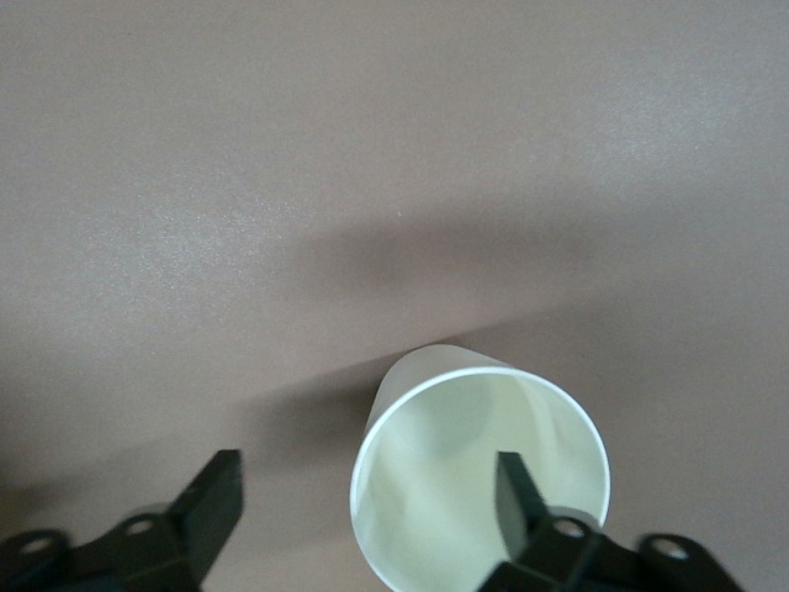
Query: Estimate the left/right move needed to align the gripper with the white IKEA cup. In cm, please. Return JSON. Positive means right.
Result: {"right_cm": 3}
Query: Along the gripper's own up/down axis, how far is the white IKEA cup from the gripper's pointing line? In cm, please. Return JSON. Use signs: + is up.
Result: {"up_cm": 1}
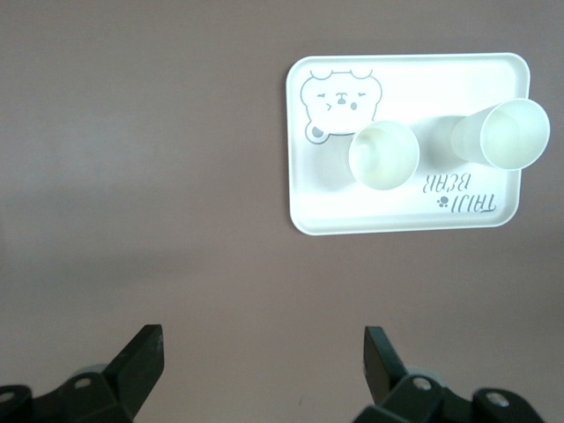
Query: Estimate the left/right move needed to align the gripper with the white IKEA cup at pixel column 384, row 147. In cm, please. Return JSON. Count right as positive.
Result: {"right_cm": 14}
Query: Along the gripper's own up/down axis, how far is the white IKEA cup at pixel column 384, row 147 from the gripper's pointing line? In cm, please. Return JSON. Count up as positive.
Result: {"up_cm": 12}
